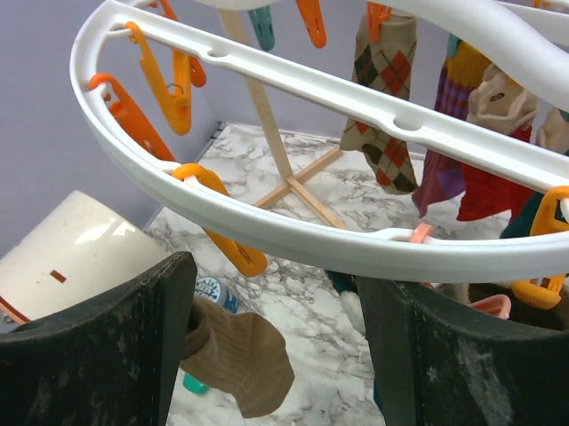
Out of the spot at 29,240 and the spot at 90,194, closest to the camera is the spot at 29,240.
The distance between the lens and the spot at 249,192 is 768 mm.
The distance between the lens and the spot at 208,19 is 690 mm.
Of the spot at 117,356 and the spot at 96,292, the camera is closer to the spot at 117,356.
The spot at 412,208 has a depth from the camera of 643 mm.
